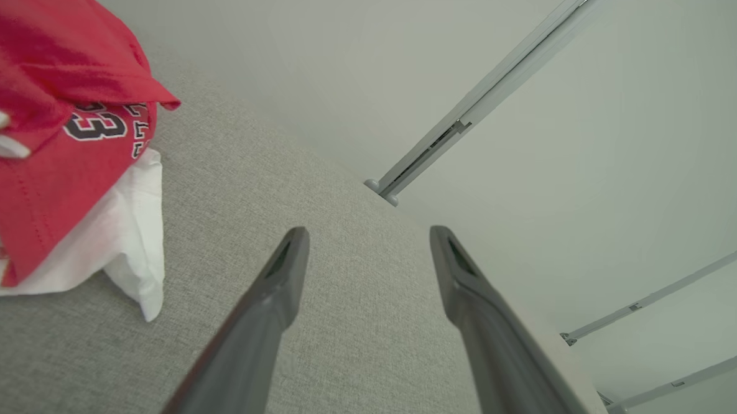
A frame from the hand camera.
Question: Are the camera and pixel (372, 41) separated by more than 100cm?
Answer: No.

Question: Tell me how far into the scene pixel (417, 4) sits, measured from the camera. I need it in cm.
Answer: Around 58.4cm.

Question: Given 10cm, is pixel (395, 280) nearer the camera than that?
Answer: No.

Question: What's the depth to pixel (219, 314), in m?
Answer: Around 0.176m.

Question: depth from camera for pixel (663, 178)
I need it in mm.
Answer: Around 774mm.

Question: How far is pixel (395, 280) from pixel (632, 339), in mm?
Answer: Around 1420mm.

